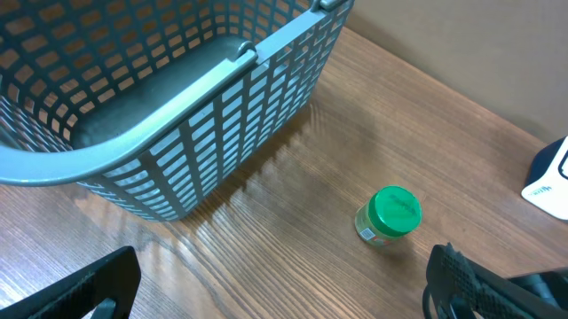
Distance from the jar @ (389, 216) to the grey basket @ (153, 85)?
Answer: 44.6cm
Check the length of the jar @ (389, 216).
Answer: 9.5cm
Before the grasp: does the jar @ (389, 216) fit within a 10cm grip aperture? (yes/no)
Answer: yes
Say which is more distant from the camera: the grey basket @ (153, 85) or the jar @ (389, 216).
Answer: the grey basket
